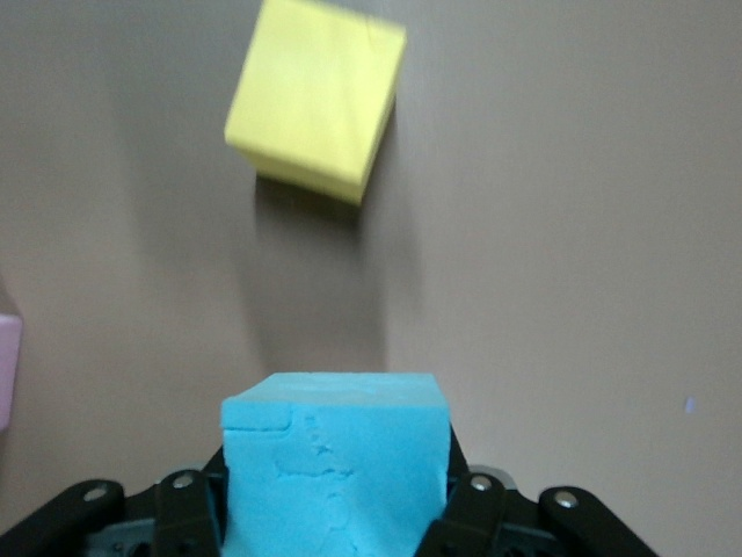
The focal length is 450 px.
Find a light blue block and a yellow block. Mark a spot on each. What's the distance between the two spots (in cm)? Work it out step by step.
Light blue block: at (336, 457), depth ≈ 11.4 cm
Yellow block: at (313, 101), depth ≈ 18.3 cm
Gap across the image ≈ 12.0 cm
Depth gap = 18.3 - 11.4 = 6.9 cm
Straight-line distance = √(gap across the image² + depth gap²) = √(12.0² + 6.9²) = 13.8 cm
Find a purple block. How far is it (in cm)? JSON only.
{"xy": [12, 324], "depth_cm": 23.5}
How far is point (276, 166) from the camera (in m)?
0.209
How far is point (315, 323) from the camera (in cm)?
24.5
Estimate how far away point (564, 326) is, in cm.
24.9
